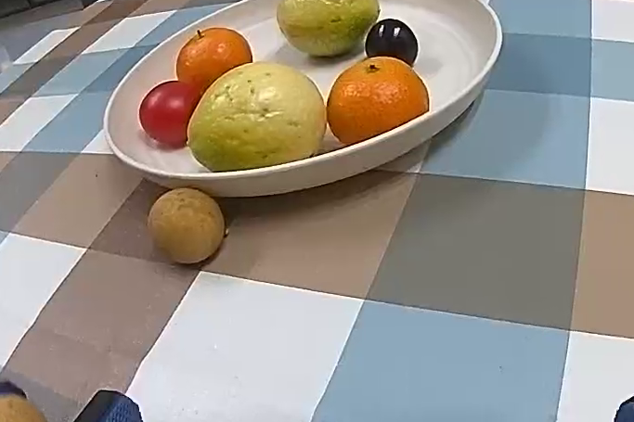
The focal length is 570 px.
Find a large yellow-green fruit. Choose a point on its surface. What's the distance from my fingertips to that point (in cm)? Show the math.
Where the fingertips would meet: pixel (382, 401), depth ~ 12.9 cm
Large yellow-green fruit: pixel (260, 114), depth ~ 19.6 cm
Forward = object depth - fingertip depth = 19.6 - 12.9 = 6.7 cm
Right of the fingertips ~ -4.3 cm
Down from the fingertips ~ -8.3 cm
Total distance = sqrt(forward**2 + right**2 + down**2) = sqrt(6.7**2 + (-4.3)**2 + (-8.3)**2) = 11.5 cm
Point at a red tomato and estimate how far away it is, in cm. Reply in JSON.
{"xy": [167, 106], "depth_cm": 25.0}
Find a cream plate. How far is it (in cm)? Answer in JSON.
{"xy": [456, 31], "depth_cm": 28.9}
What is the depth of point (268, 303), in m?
0.190
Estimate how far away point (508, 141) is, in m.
0.231
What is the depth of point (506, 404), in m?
0.149
